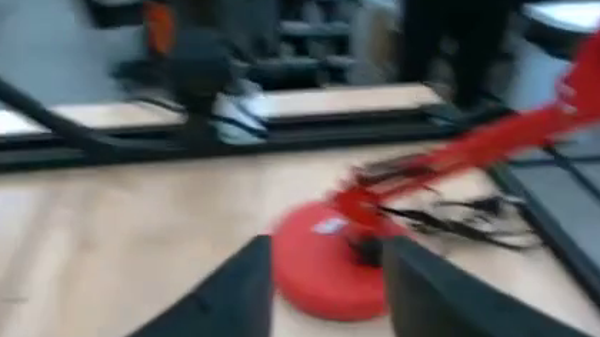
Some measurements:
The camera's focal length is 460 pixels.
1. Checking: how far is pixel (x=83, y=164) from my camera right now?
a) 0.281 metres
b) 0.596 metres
b
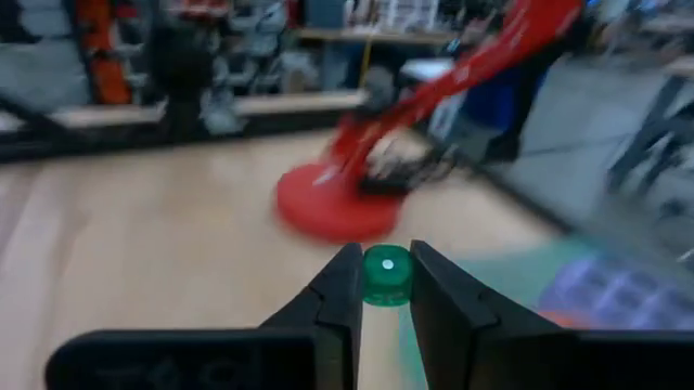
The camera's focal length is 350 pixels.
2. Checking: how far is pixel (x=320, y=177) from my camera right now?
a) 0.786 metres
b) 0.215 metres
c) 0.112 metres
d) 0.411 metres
d
